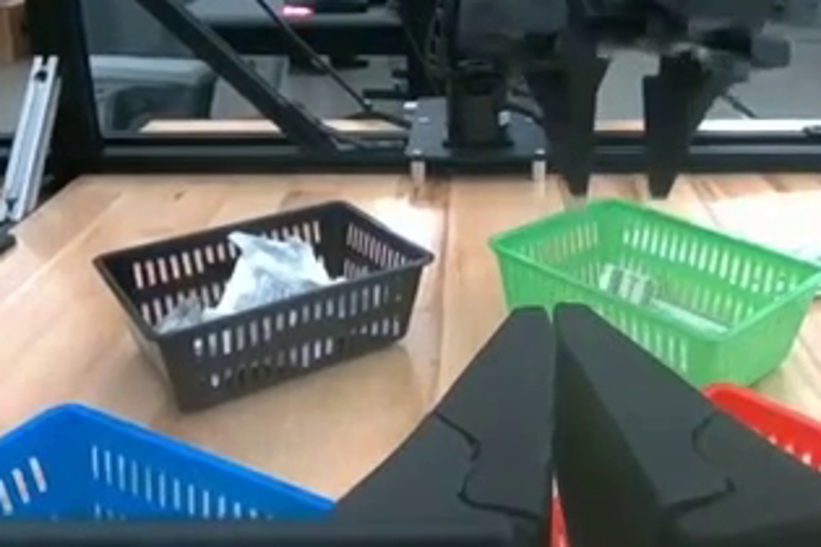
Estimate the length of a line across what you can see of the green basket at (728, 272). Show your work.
Real size: about 16.8 cm
Opposite edges: (497, 237), (794, 337)
Apparent size = sqrt((794 - 497)^2 + (337 - 237)^2) = 313 px
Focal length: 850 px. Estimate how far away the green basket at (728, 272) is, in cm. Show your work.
Distance = focal length * real size / apparent size = 850 * 16.8 / 313 = 45.6 cm
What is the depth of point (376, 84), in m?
1.318
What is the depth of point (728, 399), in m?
0.335
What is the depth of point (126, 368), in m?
0.456
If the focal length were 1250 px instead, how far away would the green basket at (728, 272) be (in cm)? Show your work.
Distance = focal length * real size / apparent size = 1250 * 16.8 / 313 = 67.1 cm
